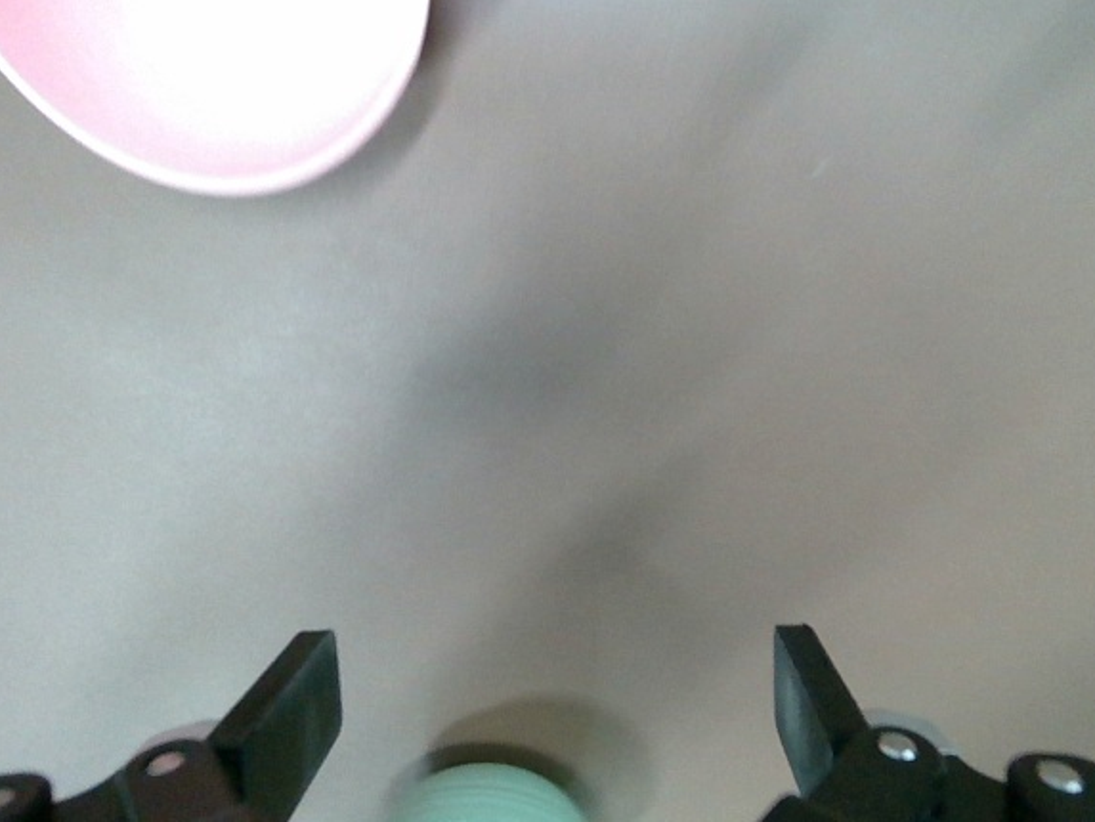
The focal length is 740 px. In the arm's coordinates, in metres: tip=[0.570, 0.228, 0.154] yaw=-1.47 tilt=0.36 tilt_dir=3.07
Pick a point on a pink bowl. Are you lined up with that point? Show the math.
Pink bowl: pixel (224, 48)
Going straight down, the gripper lands at: (602, 337)
Offset right in the image: about -0.125 m
Offset up in the image: about 0.112 m
Image right, in the arm's axes = (cos(yaw), sin(yaw)) = (cos(-1.47), sin(-1.47)) = (0.101, -0.995)
Image up, in the arm's axes = (-sin(yaw), cos(yaw)) = (0.995, 0.101)
Move = offset right * image right + offset up * image up = -0.125 * (0.101, -0.995) + 0.112 * (0.995, 0.101) = (0.099, 0.136) m
New position = tip + move = (0.570, 0.228) + (0.099, 0.136) = (0.669, 0.364) m
Distance to move = sqrt(0.099^2 + 0.136^2) = 0.168 m
Lined up (within 0.02 m)? 0.168 >= 0.02, so no
